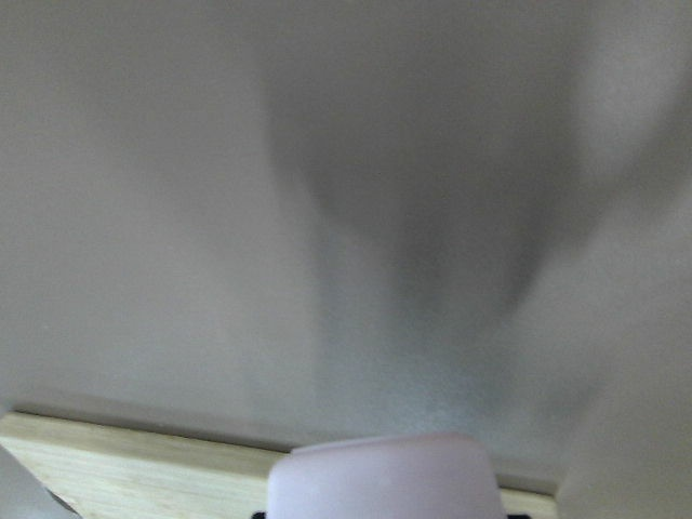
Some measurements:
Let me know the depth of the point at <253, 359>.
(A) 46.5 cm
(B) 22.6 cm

B

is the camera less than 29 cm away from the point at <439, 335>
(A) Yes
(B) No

A

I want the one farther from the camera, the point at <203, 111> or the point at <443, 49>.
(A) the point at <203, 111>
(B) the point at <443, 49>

A

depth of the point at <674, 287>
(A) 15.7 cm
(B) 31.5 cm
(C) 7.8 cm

A

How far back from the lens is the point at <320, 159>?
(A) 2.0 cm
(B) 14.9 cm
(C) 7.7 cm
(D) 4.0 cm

B

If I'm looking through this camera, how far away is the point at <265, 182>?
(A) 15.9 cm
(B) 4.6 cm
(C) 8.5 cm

A

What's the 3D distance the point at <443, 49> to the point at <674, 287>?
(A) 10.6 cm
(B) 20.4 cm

A

